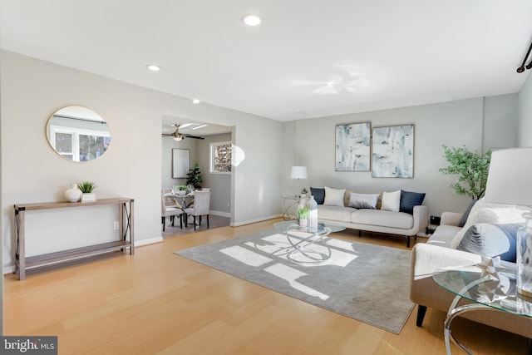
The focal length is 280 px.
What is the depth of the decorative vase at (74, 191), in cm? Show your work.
Edges: (73, 183), (73, 202)
Actual span ≈ 23.2 cm
Span in the image = 202 − 183 = 19 px
Depth = focal length × actual span ÷ span in the image = 280 × 23.2 ÷ 19 = 341.9 cm
